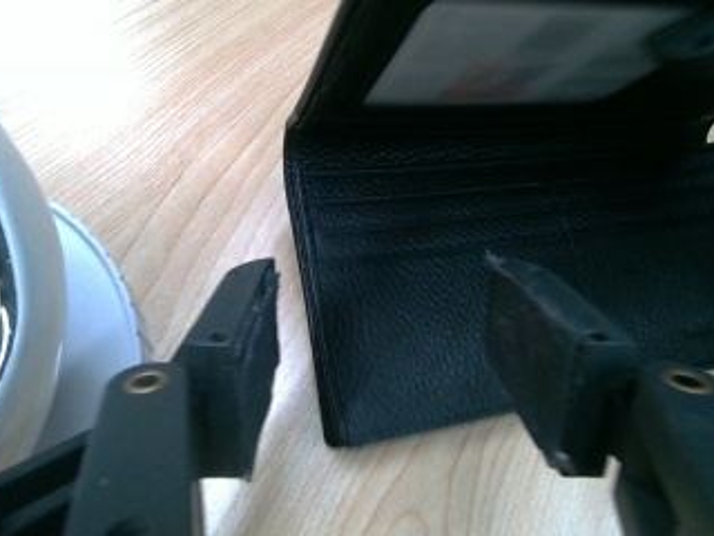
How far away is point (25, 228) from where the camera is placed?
0.081 meters

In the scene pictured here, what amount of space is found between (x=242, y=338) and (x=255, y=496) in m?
0.078

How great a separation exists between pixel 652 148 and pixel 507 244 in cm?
8.5

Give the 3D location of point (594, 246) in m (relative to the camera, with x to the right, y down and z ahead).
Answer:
(0.087, -0.008, 0.182)

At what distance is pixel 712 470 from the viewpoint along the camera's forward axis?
5.2 cm

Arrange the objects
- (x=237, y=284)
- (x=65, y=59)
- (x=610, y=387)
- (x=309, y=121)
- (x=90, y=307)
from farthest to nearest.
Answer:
1. (x=65, y=59)
2. (x=309, y=121)
3. (x=90, y=307)
4. (x=237, y=284)
5. (x=610, y=387)

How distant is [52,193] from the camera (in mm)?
170

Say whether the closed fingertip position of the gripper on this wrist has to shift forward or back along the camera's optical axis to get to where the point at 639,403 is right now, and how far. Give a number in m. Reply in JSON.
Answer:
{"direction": "back", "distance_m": 0.047}

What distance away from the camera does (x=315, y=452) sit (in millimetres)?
142

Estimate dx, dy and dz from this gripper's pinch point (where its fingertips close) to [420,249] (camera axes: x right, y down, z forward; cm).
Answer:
(1.7, -1.3, 5.5)

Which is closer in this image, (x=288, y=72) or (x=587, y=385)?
(x=587, y=385)

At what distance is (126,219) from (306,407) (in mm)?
94

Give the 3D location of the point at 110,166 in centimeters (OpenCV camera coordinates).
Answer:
(-9.5, -3.9, 18.1)

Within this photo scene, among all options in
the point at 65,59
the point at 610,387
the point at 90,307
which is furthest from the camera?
the point at 65,59

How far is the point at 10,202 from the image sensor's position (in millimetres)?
78

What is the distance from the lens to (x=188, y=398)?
0.215 ft

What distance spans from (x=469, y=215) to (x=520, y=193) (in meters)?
0.024

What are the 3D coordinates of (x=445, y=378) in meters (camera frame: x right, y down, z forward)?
(0.026, 0.033, 0.144)

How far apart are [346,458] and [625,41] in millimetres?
137

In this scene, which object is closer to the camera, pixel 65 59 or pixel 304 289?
pixel 304 289

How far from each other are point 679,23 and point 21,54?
24.0 centimetres

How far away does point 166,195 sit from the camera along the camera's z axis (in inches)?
7.04

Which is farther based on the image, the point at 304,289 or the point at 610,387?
the point at 304,289

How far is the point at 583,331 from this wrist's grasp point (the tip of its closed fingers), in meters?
0.050

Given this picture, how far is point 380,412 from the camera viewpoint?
13.8 centimetres

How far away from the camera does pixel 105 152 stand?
0.184 meters

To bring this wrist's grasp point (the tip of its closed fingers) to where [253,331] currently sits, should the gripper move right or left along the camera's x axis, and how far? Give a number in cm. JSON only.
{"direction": "left", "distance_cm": 2.2}
